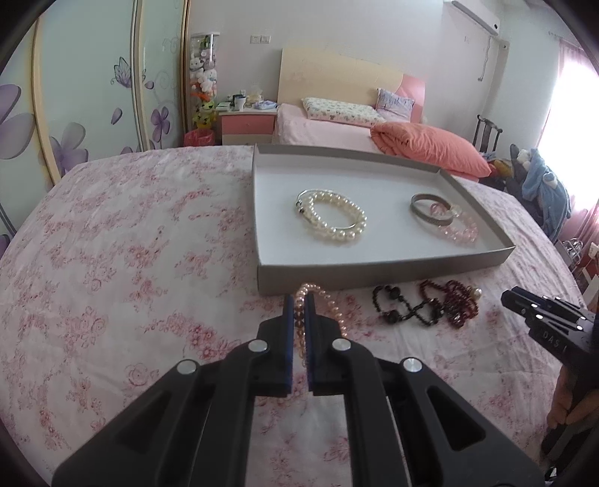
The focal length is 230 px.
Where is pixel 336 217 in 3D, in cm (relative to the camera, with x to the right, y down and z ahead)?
(3.9, -2.8, 23.7)

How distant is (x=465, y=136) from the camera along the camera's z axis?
2170mm

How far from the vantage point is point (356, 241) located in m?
0.22

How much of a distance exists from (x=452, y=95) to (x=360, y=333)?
296.1cm

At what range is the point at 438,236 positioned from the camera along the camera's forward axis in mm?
242

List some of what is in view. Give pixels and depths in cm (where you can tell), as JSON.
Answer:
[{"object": "grey tray", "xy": [386, 272], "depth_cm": 16.4}, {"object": "pink bead strand", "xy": [318, 296]}]

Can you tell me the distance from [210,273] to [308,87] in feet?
6.80

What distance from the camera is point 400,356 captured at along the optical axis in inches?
5.48

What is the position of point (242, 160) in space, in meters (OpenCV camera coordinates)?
(-0.082, -0.124, 0.317)

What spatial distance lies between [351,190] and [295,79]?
1916 millimetres

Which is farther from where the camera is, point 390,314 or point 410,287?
point 410,287

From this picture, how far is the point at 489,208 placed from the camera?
0.34 m

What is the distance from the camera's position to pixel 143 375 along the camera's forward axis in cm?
10.5

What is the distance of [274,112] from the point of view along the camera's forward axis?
1.60 metres

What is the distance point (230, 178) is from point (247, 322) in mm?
194

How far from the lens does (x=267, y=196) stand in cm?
25.0

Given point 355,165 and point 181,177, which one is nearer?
point 181,177

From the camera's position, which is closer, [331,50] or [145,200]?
[145,200]
